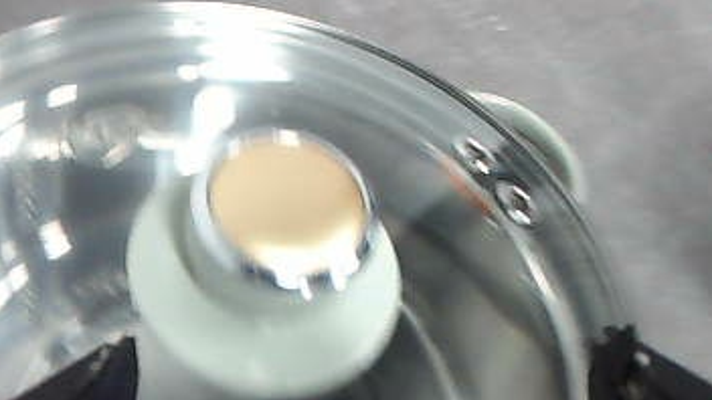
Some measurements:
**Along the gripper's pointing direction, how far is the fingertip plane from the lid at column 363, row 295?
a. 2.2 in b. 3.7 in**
b

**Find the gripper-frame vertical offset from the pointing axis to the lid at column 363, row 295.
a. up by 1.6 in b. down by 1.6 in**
b

